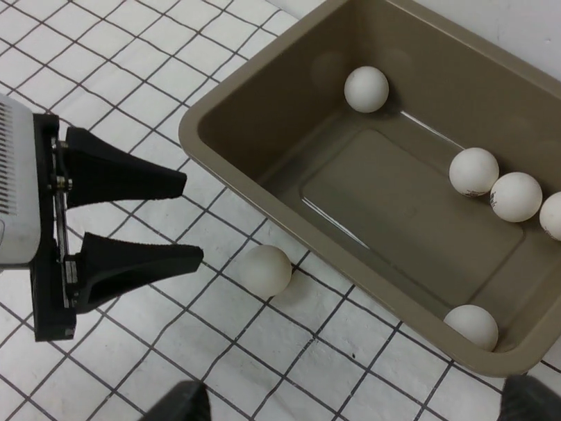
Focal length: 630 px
Operator: Looking at the loose ball, how wide is it?
Robot: approximately 41 mm
Operator: Report the depth value at the loose ball.
Robot: approximately 474 mm
